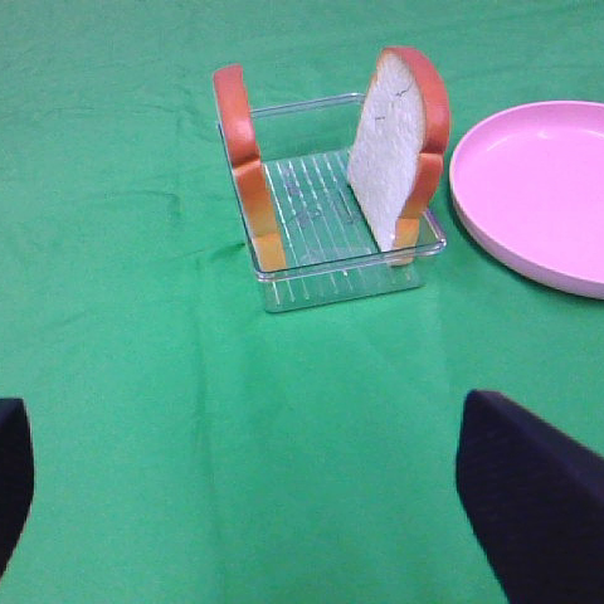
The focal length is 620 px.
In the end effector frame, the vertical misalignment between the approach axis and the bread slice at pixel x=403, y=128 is 1.5 cm up.
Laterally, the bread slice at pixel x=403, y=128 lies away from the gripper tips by 11.2 cm to the right.
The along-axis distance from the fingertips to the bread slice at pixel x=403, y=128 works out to 32.3 cm.
